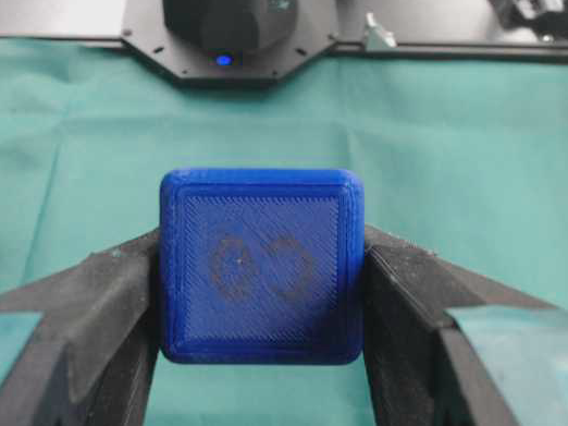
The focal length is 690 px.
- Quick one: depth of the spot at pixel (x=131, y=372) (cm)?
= 13.4
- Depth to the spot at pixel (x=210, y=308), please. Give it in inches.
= 5.5
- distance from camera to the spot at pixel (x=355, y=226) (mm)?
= 142
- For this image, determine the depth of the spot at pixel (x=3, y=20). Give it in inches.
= 25.9
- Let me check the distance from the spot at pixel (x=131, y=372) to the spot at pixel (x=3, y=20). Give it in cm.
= 61.5
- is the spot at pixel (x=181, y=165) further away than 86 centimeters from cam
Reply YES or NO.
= NO
